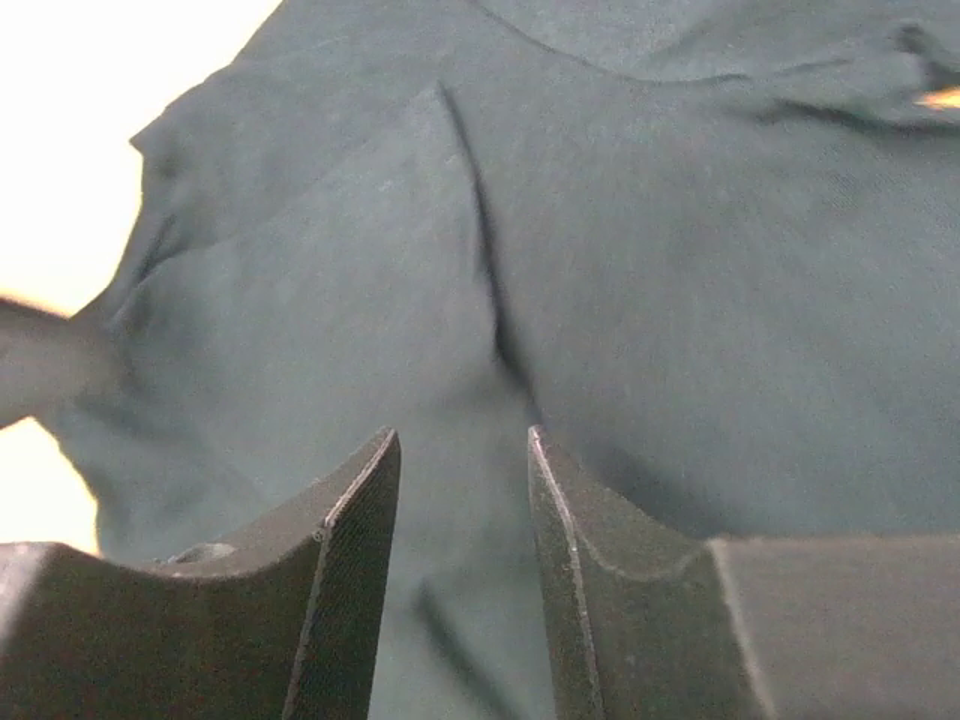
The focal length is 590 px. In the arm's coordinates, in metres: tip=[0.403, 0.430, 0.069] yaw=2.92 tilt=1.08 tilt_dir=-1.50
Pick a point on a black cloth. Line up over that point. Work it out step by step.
Black cloth: pixel (651, 228)
Going straight down, the gripper lands at: (543, 440)
Gap right in the picture ≈ 0.039 m
Gap up in the picture ≈ 0.065 m
Picture right, in the arm's axes = (cos(yaw), sin(yaw)) = (cos(2.92), sin(2.92)) = (-0.976, 0.220)
Picture up, in the arm's axes = (-sin(yaw), cos(yaw)) = (-0.220, -0.976)
Move = gap right · picture right + gap up · picture up = 0.039 · (-0.976, 0.220) + 0.065 · (-0.220, -0.976) = (-0.052, -0.055) m
New position = tip + move = (0.403, 0.430) + (-0.052, -0.055) = (0.351, 0.375) m
Distance to move = √((-0.052)² + (-0.055)²) = 0.076 m
Lined up already (within 0.02 m)? 0.076 ≥ 0.02, so no
